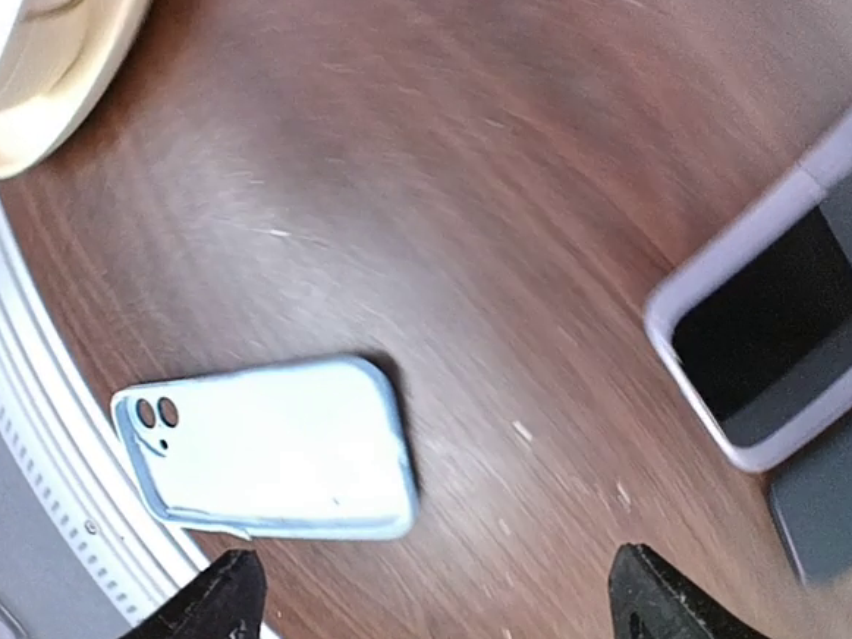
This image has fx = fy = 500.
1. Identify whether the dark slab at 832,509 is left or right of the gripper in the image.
right
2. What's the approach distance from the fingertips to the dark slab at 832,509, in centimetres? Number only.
3.9
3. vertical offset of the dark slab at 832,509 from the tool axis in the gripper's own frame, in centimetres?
down: 4.3
